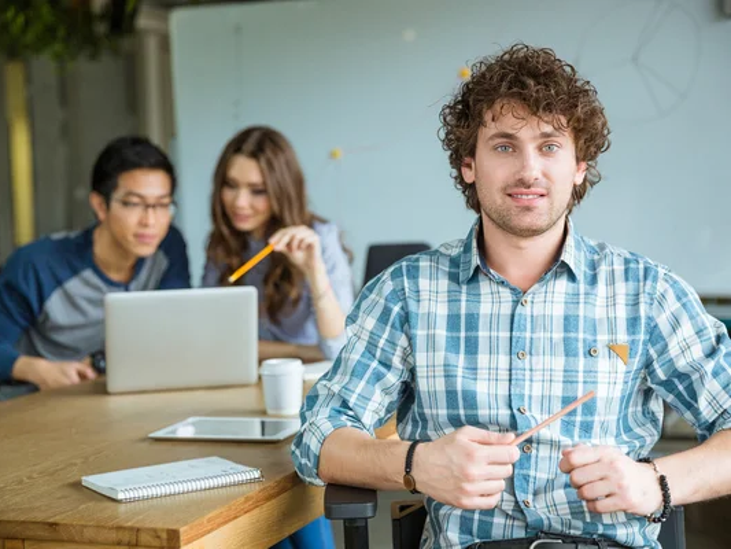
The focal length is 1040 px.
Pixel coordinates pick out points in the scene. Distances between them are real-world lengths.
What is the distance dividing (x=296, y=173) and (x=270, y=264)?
12.8 inches

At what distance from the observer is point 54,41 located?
620cm

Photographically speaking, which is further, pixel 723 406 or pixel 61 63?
pixel 61 63

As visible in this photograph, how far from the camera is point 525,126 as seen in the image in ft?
5.58

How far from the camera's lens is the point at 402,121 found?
15.1 ft

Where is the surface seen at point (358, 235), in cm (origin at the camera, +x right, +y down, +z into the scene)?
(-3, -18, 469)

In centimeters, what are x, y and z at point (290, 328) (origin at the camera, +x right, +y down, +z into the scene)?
(-23, 17, 317)

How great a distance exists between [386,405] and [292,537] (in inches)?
25.3

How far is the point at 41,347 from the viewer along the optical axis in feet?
10.1

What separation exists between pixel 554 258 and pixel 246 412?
2.55 feet

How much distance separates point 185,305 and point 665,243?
248 centimetres

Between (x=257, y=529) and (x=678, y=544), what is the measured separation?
26.6 inches

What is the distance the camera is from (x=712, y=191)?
4143 millimetres

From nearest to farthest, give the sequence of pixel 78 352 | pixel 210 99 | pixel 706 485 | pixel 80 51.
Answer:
pixel 706 485 < pixel 78 352 < pixel 210 99 < pixel 80 51

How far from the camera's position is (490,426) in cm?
166

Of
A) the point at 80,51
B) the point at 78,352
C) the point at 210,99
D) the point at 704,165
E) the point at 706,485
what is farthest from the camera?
the point at 80,51

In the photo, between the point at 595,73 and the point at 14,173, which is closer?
the point at 595,73

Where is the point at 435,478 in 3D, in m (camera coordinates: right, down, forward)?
(0.10, 0.29, 1.49)

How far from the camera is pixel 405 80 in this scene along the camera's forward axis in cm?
459

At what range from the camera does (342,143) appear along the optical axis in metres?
4.70

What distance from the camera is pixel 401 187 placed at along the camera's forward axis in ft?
15.1

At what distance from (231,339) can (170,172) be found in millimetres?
835
